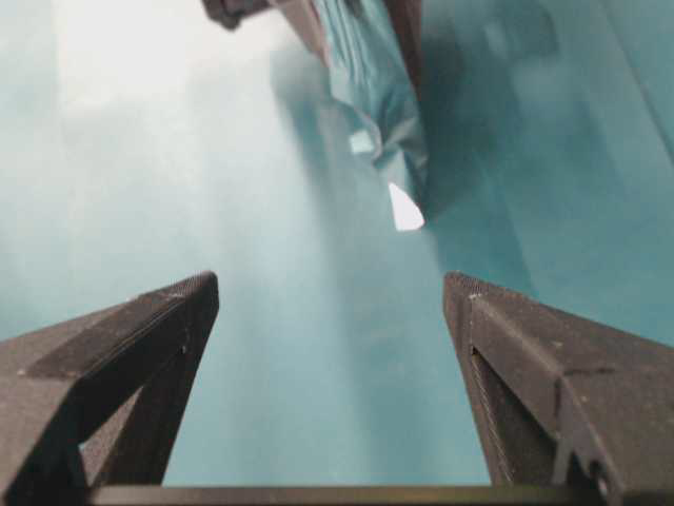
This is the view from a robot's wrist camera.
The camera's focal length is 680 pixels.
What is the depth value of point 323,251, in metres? Its depth is about 0.38 m.
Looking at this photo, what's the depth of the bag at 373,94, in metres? It's 0.25 m away.
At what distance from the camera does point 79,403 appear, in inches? 4 in or so.
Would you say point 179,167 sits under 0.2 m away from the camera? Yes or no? No
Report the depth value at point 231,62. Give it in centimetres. About 43 cm.
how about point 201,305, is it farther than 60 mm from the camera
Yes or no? Yes
